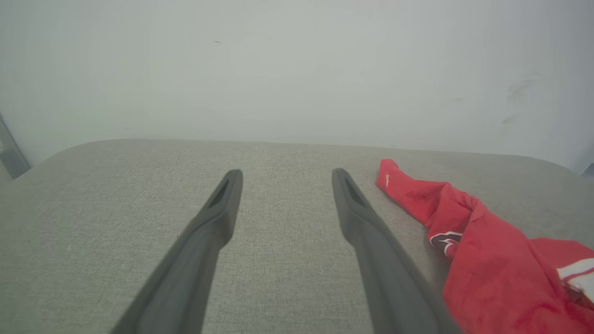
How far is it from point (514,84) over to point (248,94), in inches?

29.3

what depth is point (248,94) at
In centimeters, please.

58.3

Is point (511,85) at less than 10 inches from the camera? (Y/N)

N

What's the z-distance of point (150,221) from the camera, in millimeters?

259

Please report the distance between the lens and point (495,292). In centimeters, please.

17.3

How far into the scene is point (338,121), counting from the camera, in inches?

25.1

